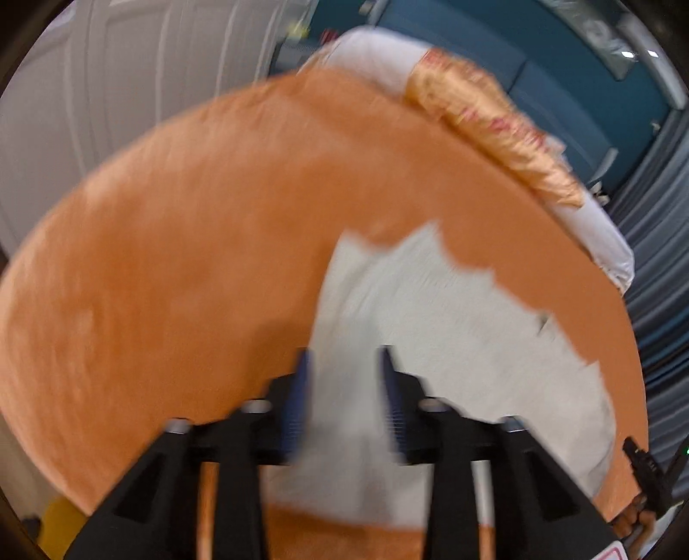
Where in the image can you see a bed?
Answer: (194, 224)
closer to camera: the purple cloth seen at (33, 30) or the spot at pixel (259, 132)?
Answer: not in view
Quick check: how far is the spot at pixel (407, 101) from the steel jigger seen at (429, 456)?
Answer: not in frame
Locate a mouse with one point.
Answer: mouse not found
